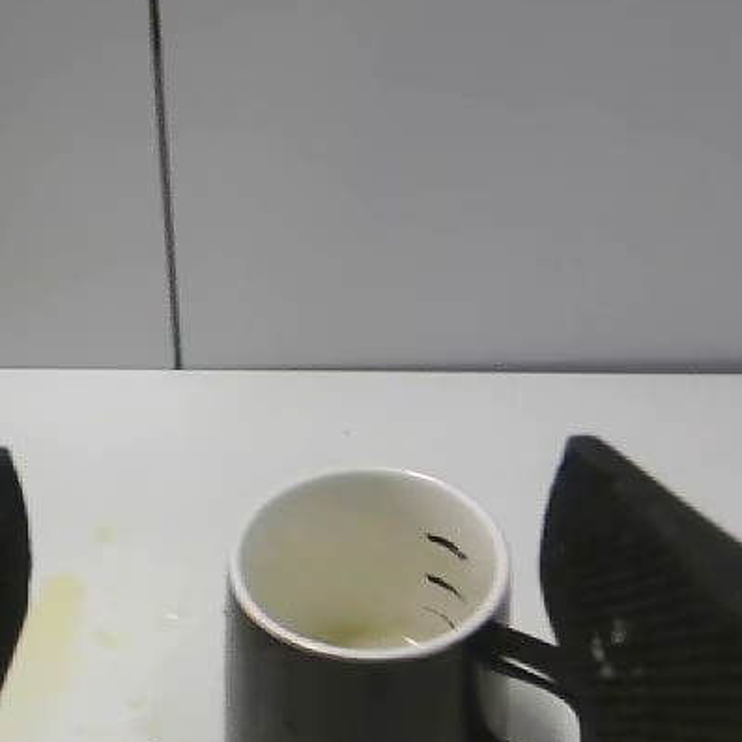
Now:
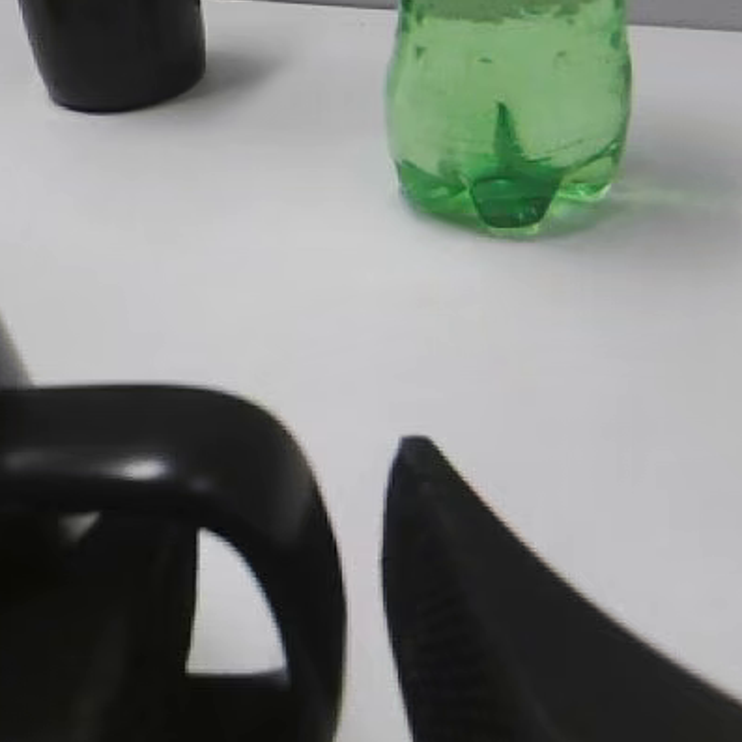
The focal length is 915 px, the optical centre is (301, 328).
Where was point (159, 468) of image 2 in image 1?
moved
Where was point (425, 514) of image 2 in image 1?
on the gripper
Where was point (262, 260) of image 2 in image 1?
out of view
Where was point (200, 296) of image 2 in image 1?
out of view
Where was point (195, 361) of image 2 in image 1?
out of view
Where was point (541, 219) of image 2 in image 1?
out of view
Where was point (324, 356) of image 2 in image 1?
out of view
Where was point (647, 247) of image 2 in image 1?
out of view
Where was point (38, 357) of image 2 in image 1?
out of view
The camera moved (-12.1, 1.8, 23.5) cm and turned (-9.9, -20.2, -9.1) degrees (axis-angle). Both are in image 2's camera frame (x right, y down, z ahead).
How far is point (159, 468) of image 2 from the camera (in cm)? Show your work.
In image 1: it moved, so can't triangulate
Estimated depth ≈ 8.2 cm
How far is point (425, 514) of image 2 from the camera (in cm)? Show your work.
In image 1: it moves with the camera, so can't triangulate
Estimated depth ≈ 9.8 cm
